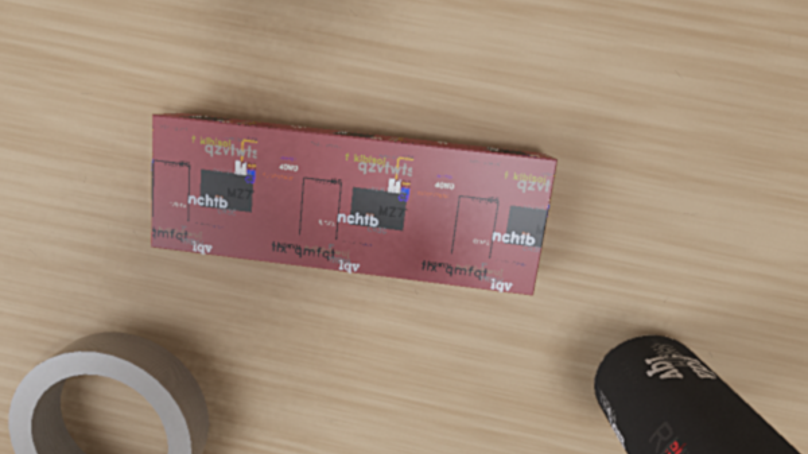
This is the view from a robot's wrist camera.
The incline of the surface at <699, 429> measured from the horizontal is 90°.
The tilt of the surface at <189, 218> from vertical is 90°.
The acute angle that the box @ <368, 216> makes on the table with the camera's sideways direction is 7°.
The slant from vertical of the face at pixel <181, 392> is 0°.
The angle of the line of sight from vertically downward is 14°.
